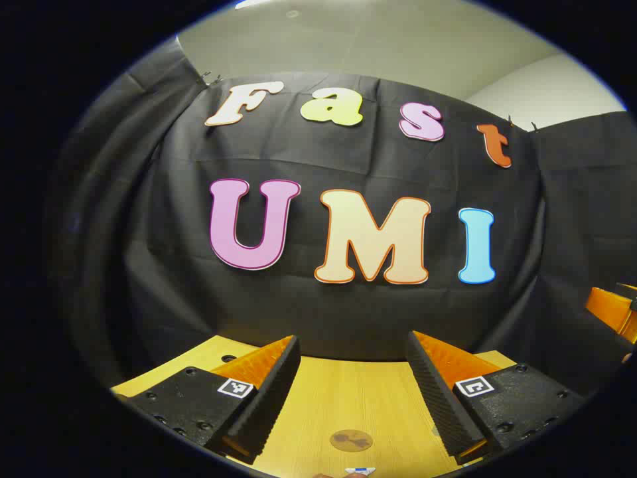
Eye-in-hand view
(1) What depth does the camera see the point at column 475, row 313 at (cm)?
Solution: 52.6 cm
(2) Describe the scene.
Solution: A fisheye view shows two dark gripper jaws with orange parts over a light yellowish table. Behind it hangs a wrinkled black cloth with colorful letters spelling "Fast UMI". A pale wall and ceiling show above the cloth.
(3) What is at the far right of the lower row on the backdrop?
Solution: A blue letter I
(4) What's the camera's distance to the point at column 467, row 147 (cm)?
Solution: 60.2 cm
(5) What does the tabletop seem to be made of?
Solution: Wood
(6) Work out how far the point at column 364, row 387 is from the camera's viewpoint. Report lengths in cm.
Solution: 42.3 cm
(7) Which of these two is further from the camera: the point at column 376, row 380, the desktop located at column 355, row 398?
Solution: the point at column 376, row 380
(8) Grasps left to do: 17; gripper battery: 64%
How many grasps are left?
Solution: There are 17 grasps left to do.
